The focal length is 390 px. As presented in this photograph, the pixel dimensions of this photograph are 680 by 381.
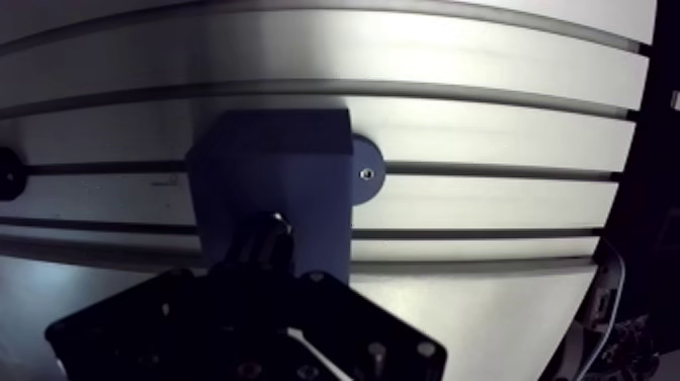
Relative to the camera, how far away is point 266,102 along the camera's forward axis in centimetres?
21.9

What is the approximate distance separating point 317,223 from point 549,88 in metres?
0.168

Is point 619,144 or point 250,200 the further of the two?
point 619,144

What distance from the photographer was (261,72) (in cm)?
21.0

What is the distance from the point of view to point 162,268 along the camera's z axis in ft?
0.886

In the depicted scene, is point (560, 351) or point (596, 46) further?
point (560, 351)

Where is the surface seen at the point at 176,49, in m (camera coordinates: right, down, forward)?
(-0.094, -0.089, 0.202)

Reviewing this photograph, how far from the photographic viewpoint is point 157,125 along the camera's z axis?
22.5cm

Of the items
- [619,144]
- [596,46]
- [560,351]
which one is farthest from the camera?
[560,351]

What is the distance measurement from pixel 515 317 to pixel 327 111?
0.755 feet

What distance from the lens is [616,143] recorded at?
226 millimetres

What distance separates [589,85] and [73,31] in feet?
1.126

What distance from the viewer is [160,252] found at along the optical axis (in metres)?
0.274

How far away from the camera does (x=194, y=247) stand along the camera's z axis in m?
0.273

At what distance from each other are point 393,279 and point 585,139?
0.171m

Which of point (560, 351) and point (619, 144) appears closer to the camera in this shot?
point (619, 144)

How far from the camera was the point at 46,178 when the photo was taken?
0.243m

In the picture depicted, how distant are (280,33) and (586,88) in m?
0.196

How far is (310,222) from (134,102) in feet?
0.470

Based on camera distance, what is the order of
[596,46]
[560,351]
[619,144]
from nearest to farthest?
[596,46]
[619,144]
[560,351]

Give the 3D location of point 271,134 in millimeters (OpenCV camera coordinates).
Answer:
(-31, -32, 184)

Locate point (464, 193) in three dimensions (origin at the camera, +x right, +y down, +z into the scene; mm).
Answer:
(85, -5, 247)

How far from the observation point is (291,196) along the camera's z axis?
0.170 m
